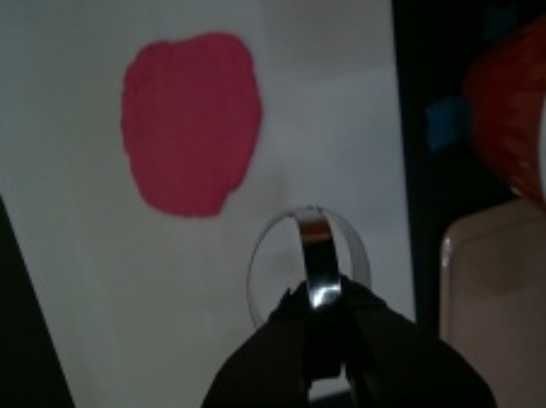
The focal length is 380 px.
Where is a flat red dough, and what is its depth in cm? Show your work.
Position in the image: (189, 121)
Edge pixels: (122, 124), (259, 124)
Size in the image = 259 − 122 = 137 px
Physical size ≈ 9.2 cm
Depth = focal length × physical size / size in the image = 380 × 9.2 / 137 = 25.5 cm
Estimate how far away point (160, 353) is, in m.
0.292
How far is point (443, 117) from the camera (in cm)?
27.0
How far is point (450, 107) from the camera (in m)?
0.268
